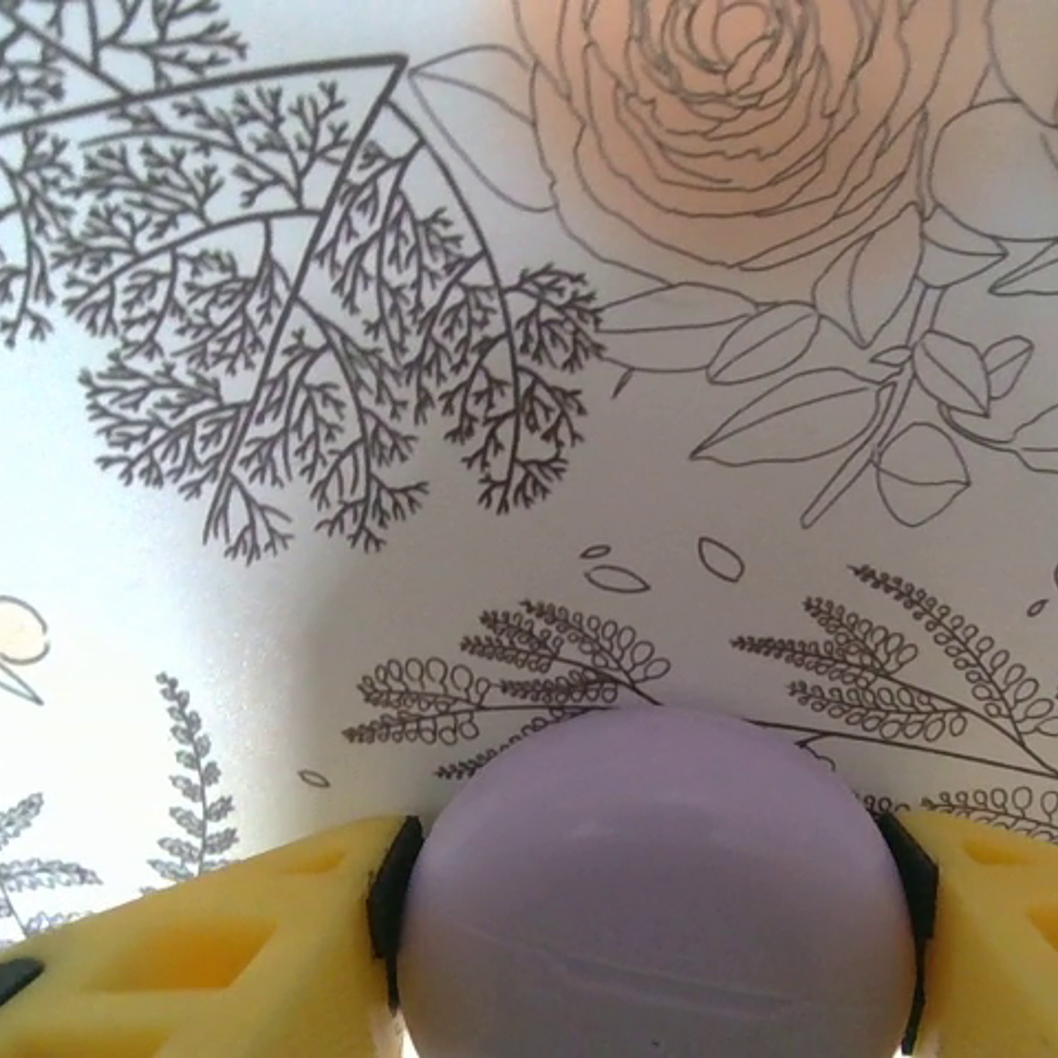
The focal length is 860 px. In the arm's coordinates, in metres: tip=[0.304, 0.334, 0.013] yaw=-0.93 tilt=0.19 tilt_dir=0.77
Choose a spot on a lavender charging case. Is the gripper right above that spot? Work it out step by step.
Lavender charging case: pixel (657, 882)
Going straight down, the gripper lands at: (652, 856)
Offset right in the image ≈ 0.001 m
Offset up in the image ≈ 0.008 m (measured parallel to the ground, though from here the point appears below the landing spot)
Image right, in the arm's axes = (cos(yaw), sin(yaw)) = (cos(-0.93), sin(-0.93)) = (0.598, -0.802)
Image up, in the arm's axes = (-sin(yaw), cos(yaw)) = (0.802, 0.598)
Move = offset right × image right + offset up × image up = 0.001 × (0.598, -0.802) + 0.008 × (0.802, 0.598) = (0.007, 0.004) m
New position = tip + move = (0.304, 0.334) + (0.007, 0.004) = (0.311, 0.338) m
Length of the move = √(0.007² + 0.004²) = 0.008 m
Lined up (within 0.02 m)? 0.008 < 0.02, so yes
